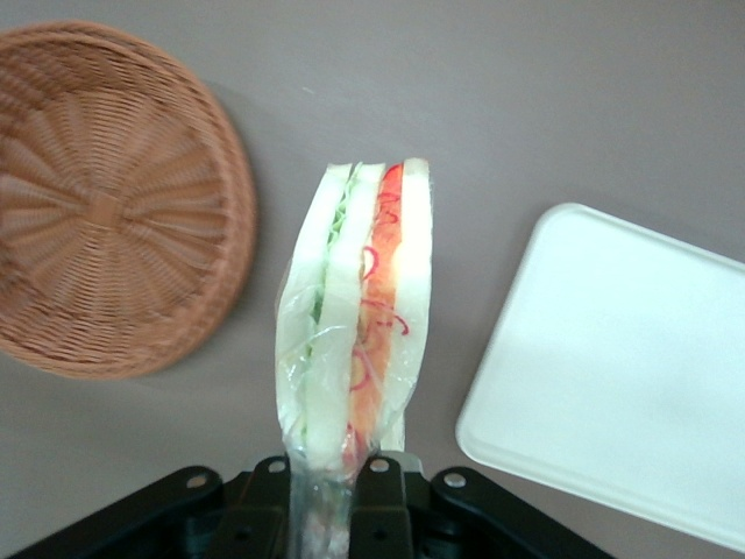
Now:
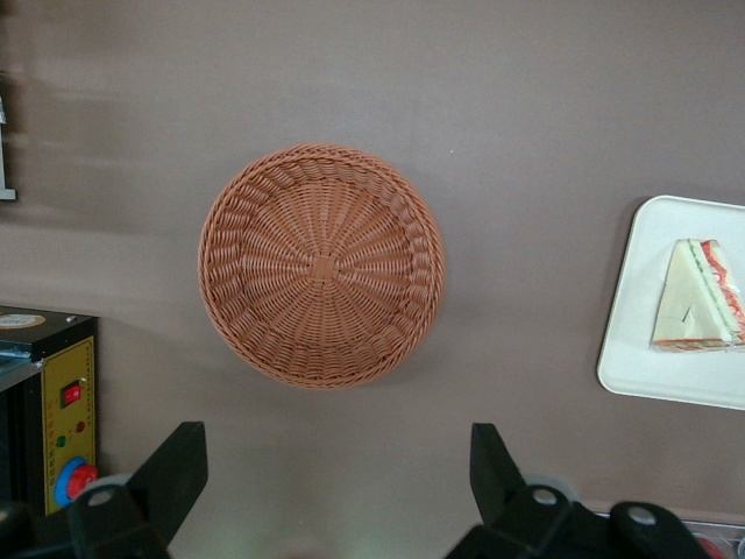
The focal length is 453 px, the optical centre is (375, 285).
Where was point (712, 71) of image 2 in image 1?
[668, 51]
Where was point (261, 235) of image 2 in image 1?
[30, 150]
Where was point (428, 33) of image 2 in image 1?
out of view
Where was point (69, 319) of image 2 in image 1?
out of view
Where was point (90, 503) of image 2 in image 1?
on the gripper
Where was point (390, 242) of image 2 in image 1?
[200, 195]
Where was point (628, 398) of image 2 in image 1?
[493, 470]
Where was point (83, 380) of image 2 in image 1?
out of view
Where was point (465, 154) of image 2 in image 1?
[323, 95]
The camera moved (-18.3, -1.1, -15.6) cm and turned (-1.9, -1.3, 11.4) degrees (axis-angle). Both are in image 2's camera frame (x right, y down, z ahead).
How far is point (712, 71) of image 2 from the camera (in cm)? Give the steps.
In image 1: (668, 51)
Lens distortion: small
Corrected for the turn = (668, 51) rotated by (1.9, 1.3, -11.4) degrees = (633, -28)
Shift in y = -28 − 71 = -99 px
Pixels from centre = -28 − 285 = -313 px
Depth = (focal length × move down − pixels from centre × move ahead) / shift = (453 × (-1.1) − (-313) × (-15.6)) / (-99) = (-498.3 − 4882.8) / (-99) = -5381.1 / (-99) = 54.4 cm
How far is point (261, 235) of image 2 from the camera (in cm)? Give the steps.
In image 1: (30, 150)
Lens distortion: small
Corrected for the turn = (30, 150) rotated by (1.9, 1.3, -11.4) degrees = (22, 206)
Shift in x = 22 − 261 = -239 px
Pixels from centre = 22 − 375 = -353 px
Depth = (focal length × move right − pixels from centre × move ahead) / shift = (453 × (-18.3) − (-353) × (-15.6)) / (-239) = (-8289.9 − 5506.8) / (-239) = -13796.7 / (-239) = 57.7 cm
